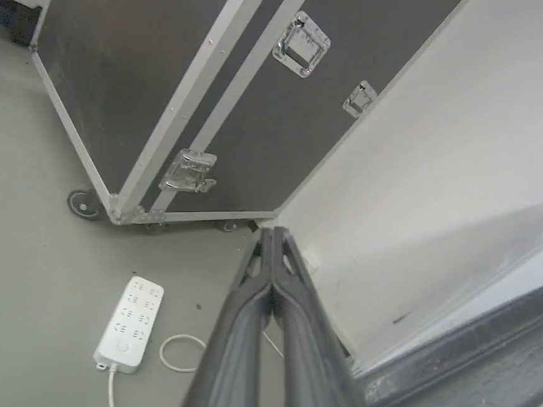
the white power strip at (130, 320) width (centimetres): 9.8
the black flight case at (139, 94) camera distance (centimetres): 75.4
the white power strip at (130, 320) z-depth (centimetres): 73.5
